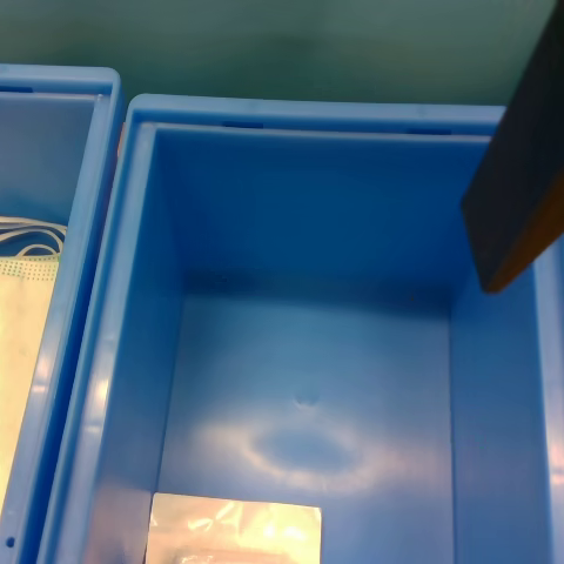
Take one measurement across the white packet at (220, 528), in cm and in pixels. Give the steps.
True size ≈ 7.1 cm
Edges: (149, 528), (321, 528)
Size in the image = 321 - 149 = 172 px
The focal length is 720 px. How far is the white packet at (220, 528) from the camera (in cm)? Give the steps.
Distance from the camera = focal length * true size / size in the image = 720 * 7.1 / 172 = 29.7 cm
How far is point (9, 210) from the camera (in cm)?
36.1
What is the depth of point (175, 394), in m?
0.339
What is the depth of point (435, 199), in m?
0.287
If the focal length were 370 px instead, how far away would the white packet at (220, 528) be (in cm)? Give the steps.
Distance from the camera = focal length * true size / size in the image = 370 * 7.1 / 172 = 15.3 cm
